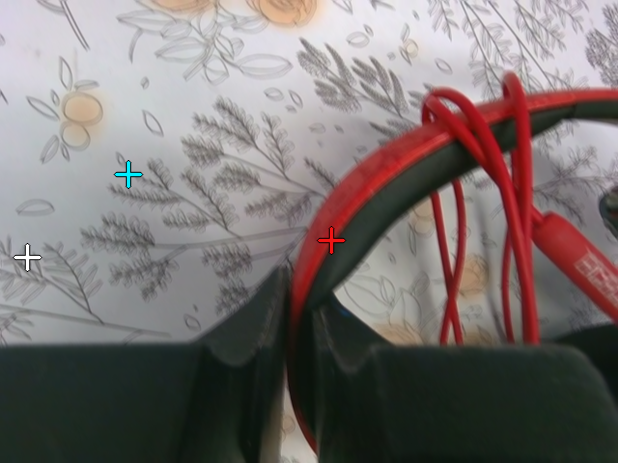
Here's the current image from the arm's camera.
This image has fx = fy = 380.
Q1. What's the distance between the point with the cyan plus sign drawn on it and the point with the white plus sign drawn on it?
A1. 46 mm

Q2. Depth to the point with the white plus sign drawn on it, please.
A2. 133 mm

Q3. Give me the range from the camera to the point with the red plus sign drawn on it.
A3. 102 mm

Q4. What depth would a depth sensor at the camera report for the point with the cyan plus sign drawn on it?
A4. 139 mm

